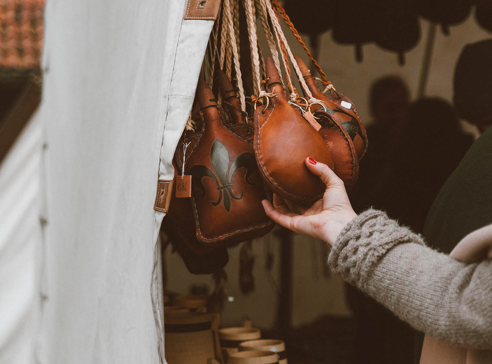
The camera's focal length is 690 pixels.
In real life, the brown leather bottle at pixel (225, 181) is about 264mm long.
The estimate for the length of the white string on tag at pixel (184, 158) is 61mm.
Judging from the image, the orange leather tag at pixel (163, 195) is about 47mm long.
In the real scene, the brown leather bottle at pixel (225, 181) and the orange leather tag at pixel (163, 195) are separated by 102mm, point to point.
